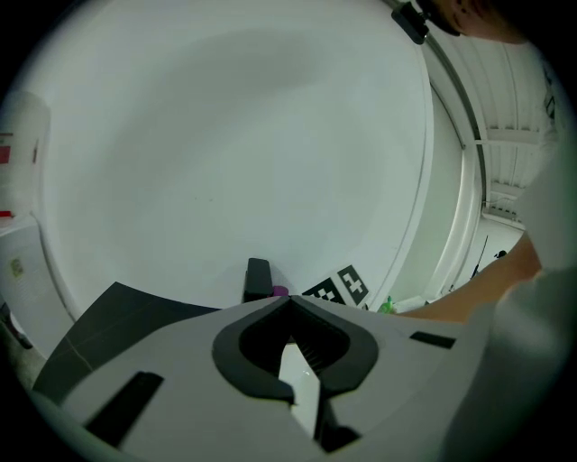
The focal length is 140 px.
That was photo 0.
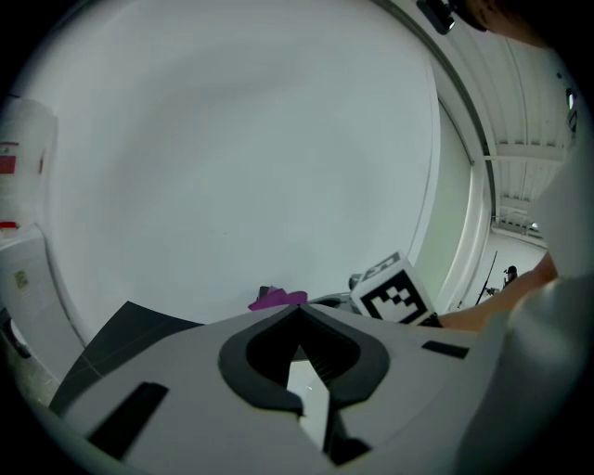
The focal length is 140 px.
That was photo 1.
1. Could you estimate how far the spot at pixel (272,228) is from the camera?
32.0 centimeters
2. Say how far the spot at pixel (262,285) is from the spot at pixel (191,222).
23.6 centimeters
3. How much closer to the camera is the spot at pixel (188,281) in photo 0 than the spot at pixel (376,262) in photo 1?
16.8 centimeters
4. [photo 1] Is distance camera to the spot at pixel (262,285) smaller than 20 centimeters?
No
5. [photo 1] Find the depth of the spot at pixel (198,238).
28.1 centimeters
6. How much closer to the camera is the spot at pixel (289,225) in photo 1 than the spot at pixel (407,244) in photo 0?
14.3 centimeters
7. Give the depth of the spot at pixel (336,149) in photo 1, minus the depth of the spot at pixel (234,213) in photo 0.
4.4 centimeters
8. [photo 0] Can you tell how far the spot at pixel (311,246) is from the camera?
33.6 centimeters
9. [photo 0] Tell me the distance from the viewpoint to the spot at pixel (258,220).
28.2 centimeters
